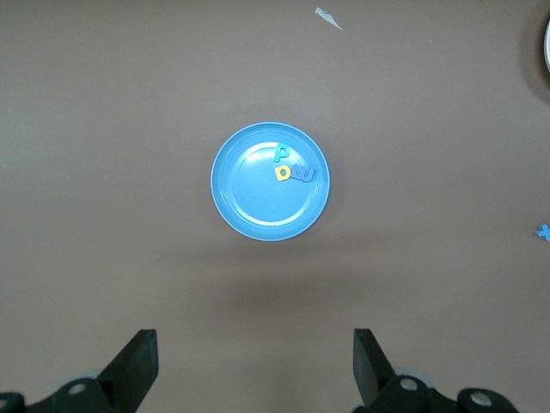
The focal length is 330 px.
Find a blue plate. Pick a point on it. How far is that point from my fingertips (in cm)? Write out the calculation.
Where the fingertips would meet: pixel (256, 336), depth ≈ 16.4 cm
Blue plate: pixel (270, 180), depth ≈ 56.9 cm
Forward = object depth - fingertip depth = 56.9 - 16.4 = 40.5 cm
Right of the fingertips ≈ -0.2 cm
Down from the fingertips ≈ -11.3 cm
Distance = √(forward² + right² + down²) = √(40.5² + (-0.2)² + (-11.3)²) = 42.0 cm
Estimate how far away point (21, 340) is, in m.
0.626
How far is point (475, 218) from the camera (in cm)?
57.4
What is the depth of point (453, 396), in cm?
61.5
